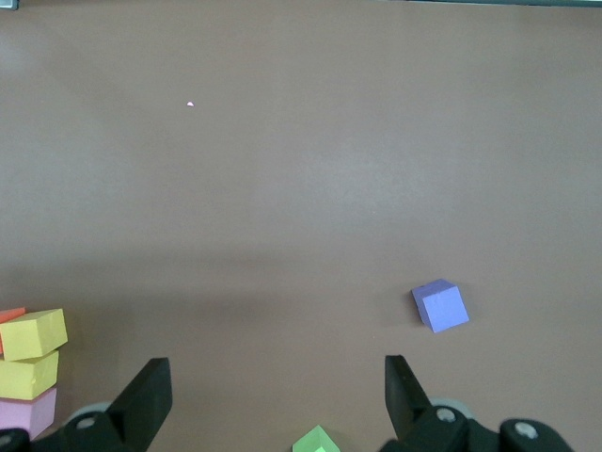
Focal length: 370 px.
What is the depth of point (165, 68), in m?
0.605
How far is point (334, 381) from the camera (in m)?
0.630
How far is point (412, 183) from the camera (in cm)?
61.3
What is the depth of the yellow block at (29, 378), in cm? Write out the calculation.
Physical size ≈ 6.4 cm
Opposite edges: (29, 359), (29, 399)
Size in pixels = 399 − 359 = 40 px
Distance from the camera = focal length × physical size ÷ size in pixels = 370 × 6.4 ÷ 40 = 59.2 cm
